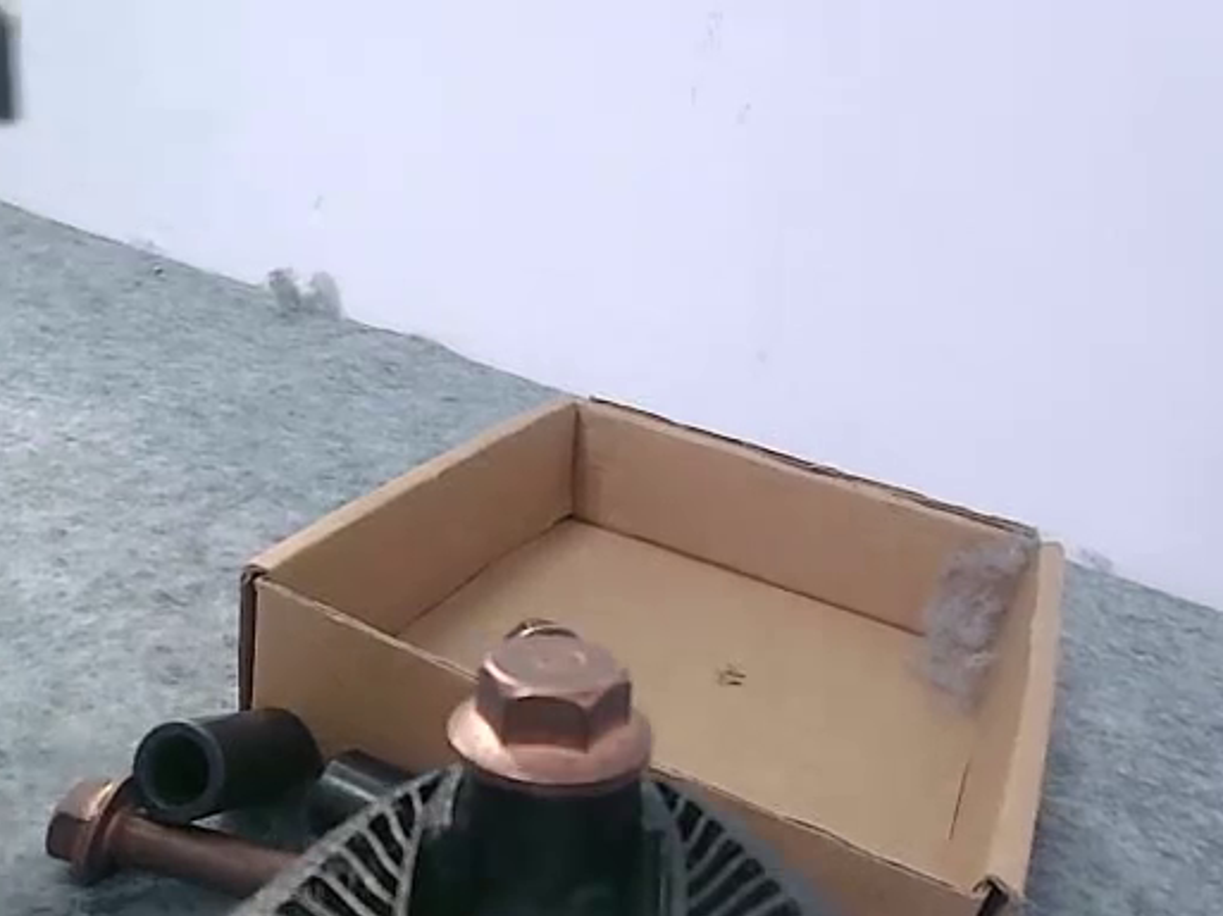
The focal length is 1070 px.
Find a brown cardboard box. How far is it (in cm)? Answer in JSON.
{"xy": [761, 585], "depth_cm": 33.3}
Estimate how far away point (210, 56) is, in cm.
49.0
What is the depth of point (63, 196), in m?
0.555
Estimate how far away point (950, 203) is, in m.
0.385
